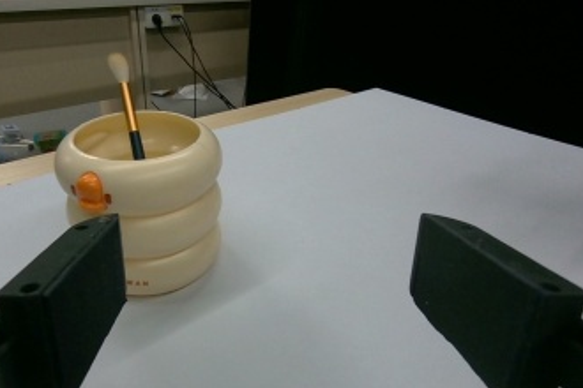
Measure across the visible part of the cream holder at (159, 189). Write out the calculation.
Actual size ≈ 12.8 cm
Opposite edges: (138, 111), (138, 295)
Size in the image = 295 - 111 = 184 px
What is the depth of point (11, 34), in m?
1.30
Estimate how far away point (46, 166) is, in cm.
44.9
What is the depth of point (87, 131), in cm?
25.2
